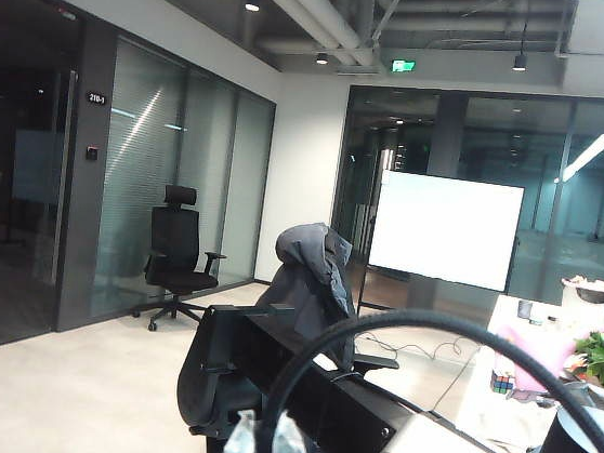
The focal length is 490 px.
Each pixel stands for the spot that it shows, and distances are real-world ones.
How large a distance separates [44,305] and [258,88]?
270.1 cm

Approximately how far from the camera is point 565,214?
13.000ft

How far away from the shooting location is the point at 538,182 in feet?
13.48

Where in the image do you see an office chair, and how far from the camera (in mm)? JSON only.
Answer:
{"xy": [179, 254], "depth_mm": 3446}

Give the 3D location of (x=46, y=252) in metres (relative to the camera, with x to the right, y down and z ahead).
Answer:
(-1.581, 0.161, 3.080)

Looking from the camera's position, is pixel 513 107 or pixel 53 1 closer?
pixel 53 1

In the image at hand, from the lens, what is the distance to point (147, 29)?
342.0 cm

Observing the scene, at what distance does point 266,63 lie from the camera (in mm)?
4835

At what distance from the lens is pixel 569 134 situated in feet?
13.11

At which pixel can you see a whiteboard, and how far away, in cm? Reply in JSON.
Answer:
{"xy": [443, 229], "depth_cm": 293.5}

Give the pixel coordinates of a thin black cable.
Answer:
[433, 358]

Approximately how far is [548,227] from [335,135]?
207.0 cm

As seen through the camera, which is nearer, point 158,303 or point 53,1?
point 53,1

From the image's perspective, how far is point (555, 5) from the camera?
357.9 centimetres

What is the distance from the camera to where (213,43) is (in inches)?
160.44

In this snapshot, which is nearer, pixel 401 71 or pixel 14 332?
pixel 14 332

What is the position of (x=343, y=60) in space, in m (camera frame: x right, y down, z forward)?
(0.358, -1.429, 4.257)

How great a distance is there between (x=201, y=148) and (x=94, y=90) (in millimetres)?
1131

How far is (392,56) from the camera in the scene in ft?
15.23

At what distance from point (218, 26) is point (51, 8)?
1447mm
